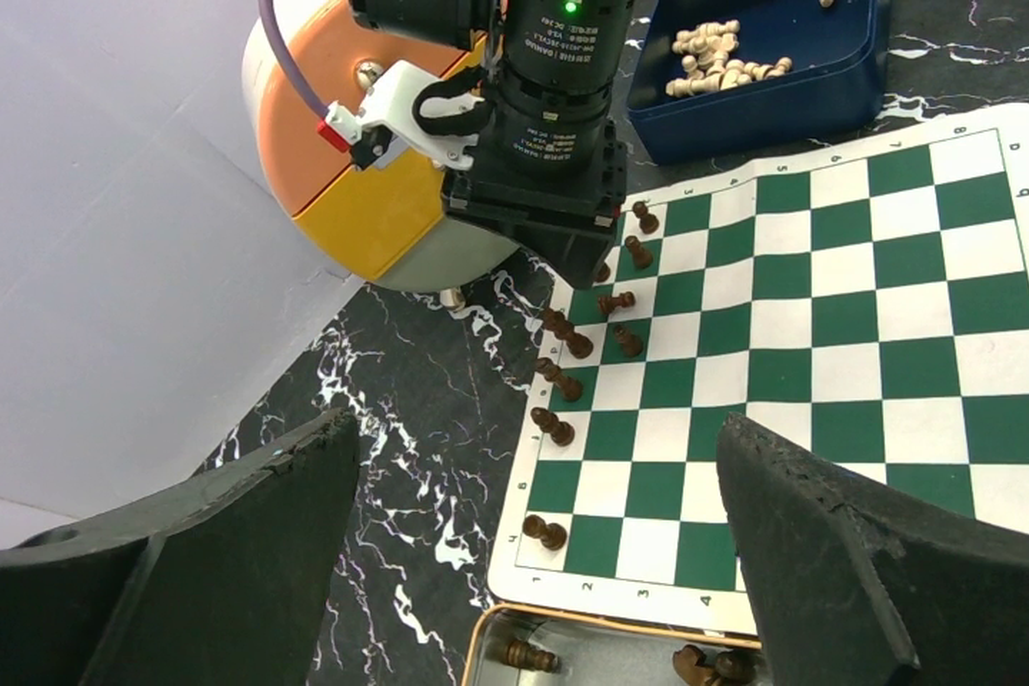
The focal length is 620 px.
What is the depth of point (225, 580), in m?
0.085
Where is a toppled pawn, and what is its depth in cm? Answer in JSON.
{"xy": [550, 425], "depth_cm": 41.9}
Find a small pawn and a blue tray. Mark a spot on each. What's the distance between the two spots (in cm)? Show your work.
Small pawn: at (609, 300), depth ≈ 46.6 cm
Blue tray: at (821, 100), depth ≈ 42.9 cm
Gap across the image ≈ 19.9 cm
Depth gap = 46.6 − 42.9 = 3.7 cm
Distance = √(gap across the image² + depth gap²) = √(19.9² + 3.7²) = 20.2 cm
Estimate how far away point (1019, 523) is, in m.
0.281
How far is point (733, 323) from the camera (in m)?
0.413
